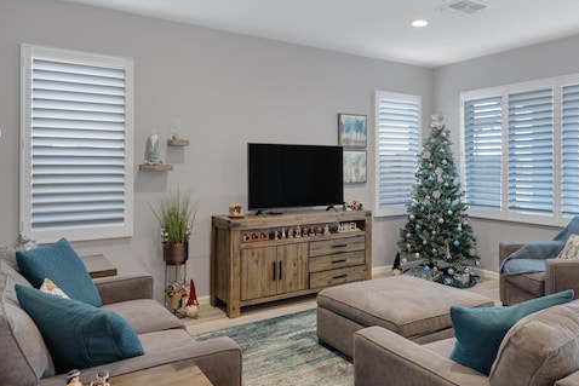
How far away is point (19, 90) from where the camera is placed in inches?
152

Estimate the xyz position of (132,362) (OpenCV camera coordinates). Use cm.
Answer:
(-59, 64, 183)

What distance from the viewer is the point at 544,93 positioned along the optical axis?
4.92m

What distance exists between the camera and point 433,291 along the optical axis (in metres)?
3.33

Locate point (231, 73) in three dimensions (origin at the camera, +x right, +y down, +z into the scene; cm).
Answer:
(-59, -124, 476)

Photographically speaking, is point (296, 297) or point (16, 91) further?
point (296, 297)

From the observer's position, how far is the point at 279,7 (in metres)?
3.98

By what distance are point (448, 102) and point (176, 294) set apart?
420 centimetres

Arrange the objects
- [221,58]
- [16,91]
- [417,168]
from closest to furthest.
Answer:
[16,91], [221,58], [417,168]

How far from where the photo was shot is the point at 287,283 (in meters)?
4.64

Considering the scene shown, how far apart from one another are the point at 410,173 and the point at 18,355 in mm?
5231

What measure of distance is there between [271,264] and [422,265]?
216 cm

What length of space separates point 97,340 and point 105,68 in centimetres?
301

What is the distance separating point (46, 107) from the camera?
155 inches

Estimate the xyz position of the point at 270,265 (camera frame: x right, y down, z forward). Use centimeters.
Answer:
(-17, 70, 453)

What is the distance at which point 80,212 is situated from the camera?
13.4ft

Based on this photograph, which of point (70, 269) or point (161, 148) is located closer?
point (70, 269)

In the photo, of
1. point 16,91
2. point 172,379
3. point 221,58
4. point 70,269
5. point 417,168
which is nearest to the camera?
point 172,379

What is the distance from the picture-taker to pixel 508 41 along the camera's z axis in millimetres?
4926

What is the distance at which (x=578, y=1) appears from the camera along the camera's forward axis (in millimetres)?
3642

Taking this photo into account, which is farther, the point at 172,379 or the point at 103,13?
the point at 103,13

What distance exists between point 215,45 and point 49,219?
7.20ft

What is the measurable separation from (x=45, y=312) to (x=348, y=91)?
438 centimetres
